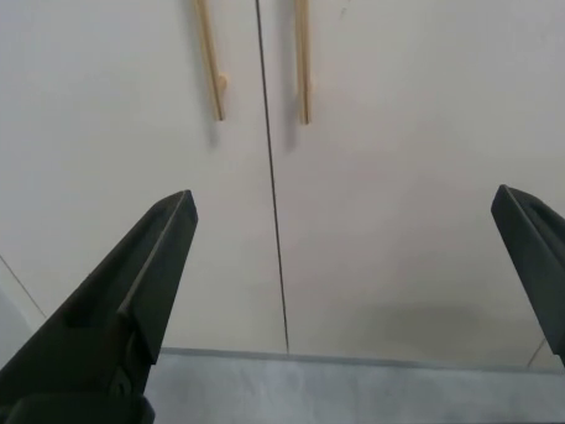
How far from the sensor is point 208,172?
0.411 metres

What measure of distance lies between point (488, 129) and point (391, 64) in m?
0.109

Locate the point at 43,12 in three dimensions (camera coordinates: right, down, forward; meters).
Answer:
(-0.181, -0.152, 0.323)

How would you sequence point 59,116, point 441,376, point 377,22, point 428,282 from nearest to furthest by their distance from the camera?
1. point 377,22
2. point 59,116
3. point 428,282
4. point 441,376

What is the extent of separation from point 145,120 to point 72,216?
0.174 metres

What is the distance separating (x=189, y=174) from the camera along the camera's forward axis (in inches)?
16.32

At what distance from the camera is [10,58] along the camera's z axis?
13.86 inches

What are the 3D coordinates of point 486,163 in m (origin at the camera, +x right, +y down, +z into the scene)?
(0.194, -0.046, 0.368)

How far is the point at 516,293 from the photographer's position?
0.494 meters

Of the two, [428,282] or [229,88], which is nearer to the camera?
[229,88]

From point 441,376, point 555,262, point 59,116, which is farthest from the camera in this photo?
point 441,376

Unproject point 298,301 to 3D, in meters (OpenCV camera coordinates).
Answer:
(0.023, 0.122, 0.550)

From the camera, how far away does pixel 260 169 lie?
402mm

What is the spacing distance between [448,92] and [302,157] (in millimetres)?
141

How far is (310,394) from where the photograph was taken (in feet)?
2.369

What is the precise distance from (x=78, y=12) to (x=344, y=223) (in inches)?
11.83

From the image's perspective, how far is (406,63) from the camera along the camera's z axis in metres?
0.315

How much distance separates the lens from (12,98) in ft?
1.237

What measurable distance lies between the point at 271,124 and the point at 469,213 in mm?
226

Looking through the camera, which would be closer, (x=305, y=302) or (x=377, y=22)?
(x=377, y=22)

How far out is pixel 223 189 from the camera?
0.424 m

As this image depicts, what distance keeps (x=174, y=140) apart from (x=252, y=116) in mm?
81

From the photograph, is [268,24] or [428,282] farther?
[428,282]
